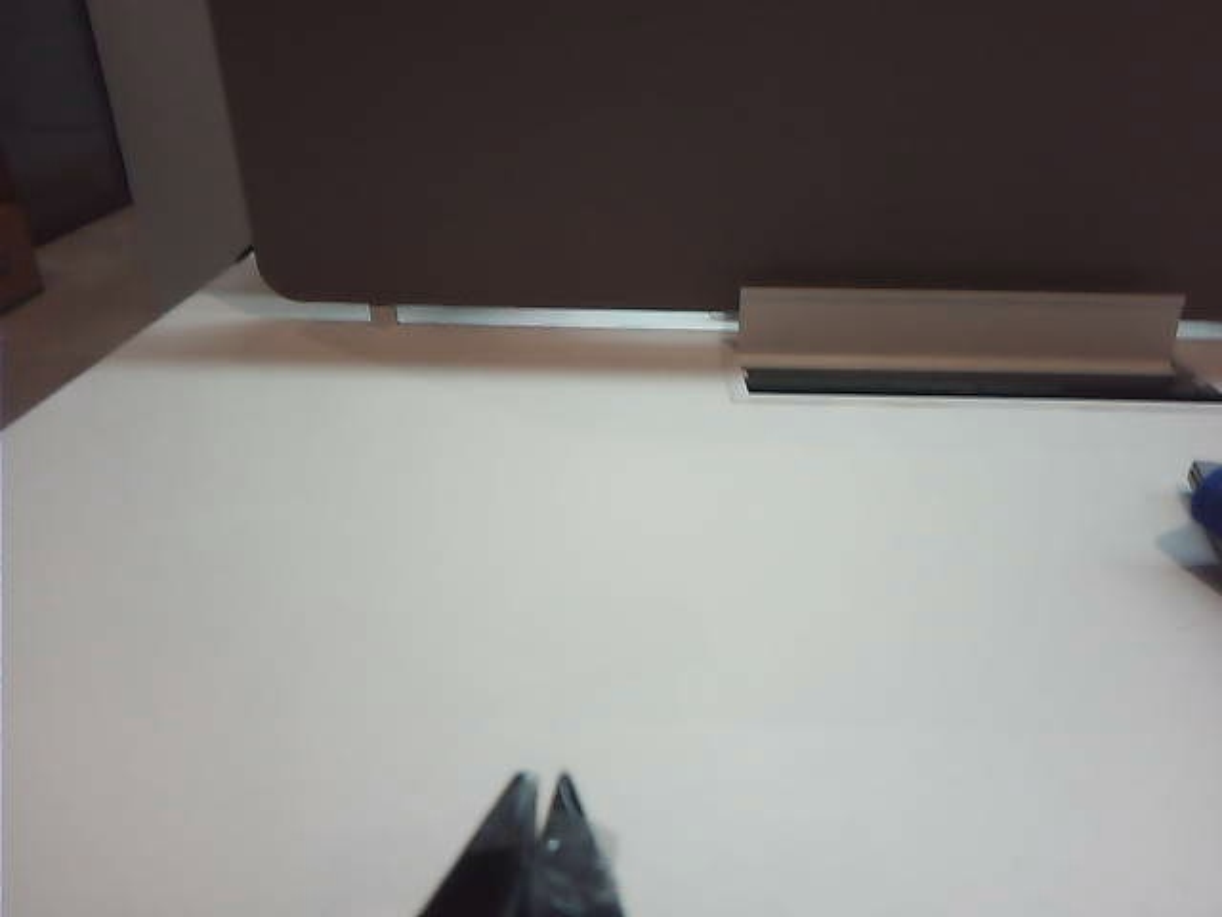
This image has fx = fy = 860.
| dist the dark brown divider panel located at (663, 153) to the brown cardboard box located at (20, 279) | 314.1 cm |
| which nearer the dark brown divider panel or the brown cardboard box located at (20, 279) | The dark brown divider panel |
